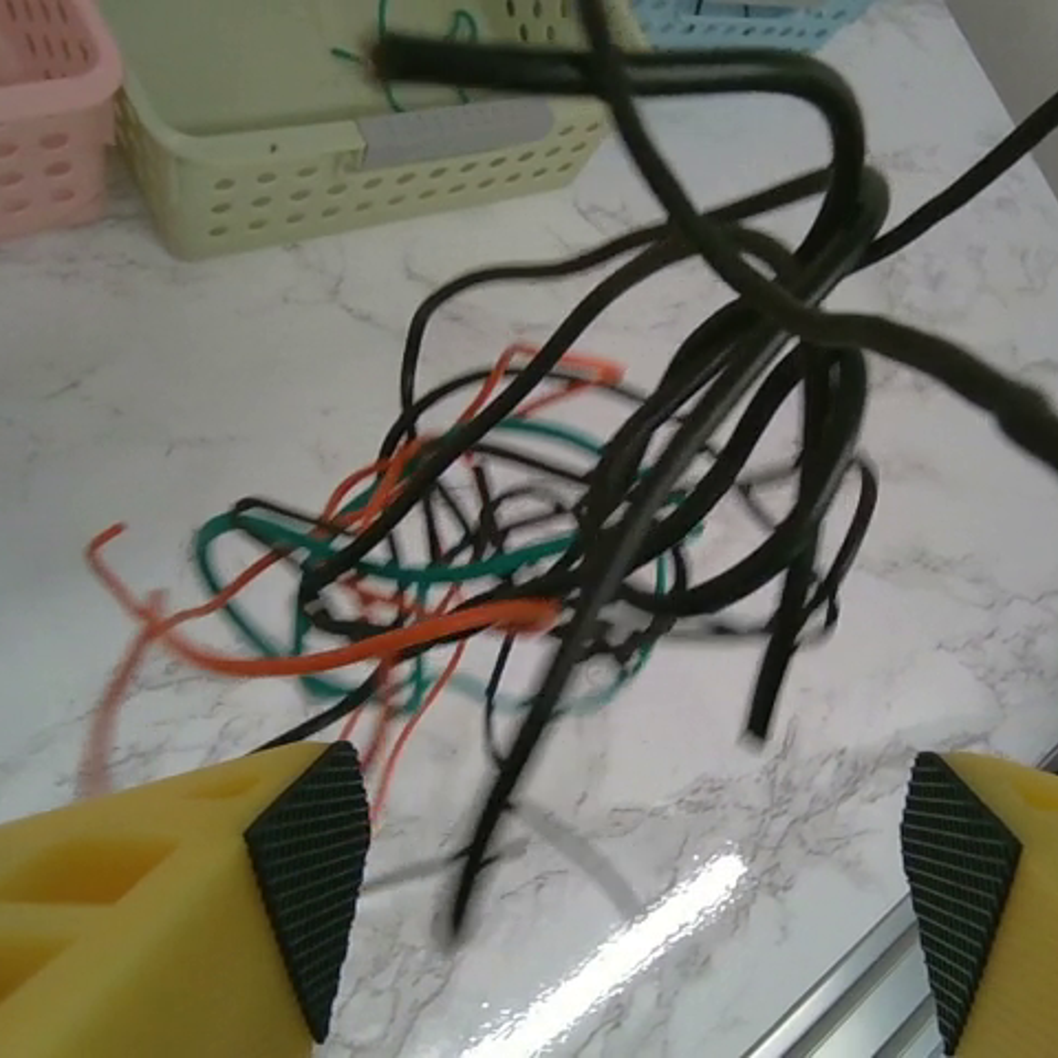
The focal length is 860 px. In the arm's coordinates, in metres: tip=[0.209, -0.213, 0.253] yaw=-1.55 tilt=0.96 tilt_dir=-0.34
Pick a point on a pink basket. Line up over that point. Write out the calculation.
Pink basket: pixel (38, 170)
Spot straight below the gripper: (323, 829)
Error right in the picture ≈ -0.124 m
Error up in the picture ≈ 0.199 m
Picture right, in the arm's axes = (cos(yaw), sin(yaw)) = (cos(-1.55), sin(-1.55)) = (0.021, -1.000)
Picture up, in the arm's axes = (-sin(yaw), cos(yaw)) = (1.000, 0.021)
Move = error right · picture right + error up · picture up = -0.124 · (0.021, -1.000) + 0.199 · (1.000, 0.021) = (0.196, 0.128) m
Goal = tip + move = (0.209, -0.213) + (0.196, 0.128) = (0.405, -0.085) m
Distance to move = √(0.196² + 0.128²) = 0.234 m
Already lined up (within 0.02 m)? 0.234 ≥ 0.02, so no
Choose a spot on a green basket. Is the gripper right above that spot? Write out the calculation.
Green basket: pixel (258, 137)
Spot straight below the gripper: (323, 829)
Error right in the picture ≈ -0.061 m
Error up in the picture ≈ 0.207 m
Picture right, in the arm's axes = (cos(yaw), sin(yaw)) = (cos(-1.55), sin(-1.55)) = (0.021, -1.000)
Picture up, in the arm's axes = (-sin(yaw), cos(yaw)) = (1.000, 0.021)
Move = error right · picture right + error up · picture up = -0.061 · (0.021, -1.000) + 0.207 · (1.000, 0.021) = (0.206, 0.065) m
Goal = tip + move = (0.209, -0.213) + (0.206, 0.065) = (0.415, -0.148) m
Distance to move = √(0.206² + 0.065²) = 0.216 m
Lined up (within 0.02 m)? 0.216 ≥ 0.02, so no
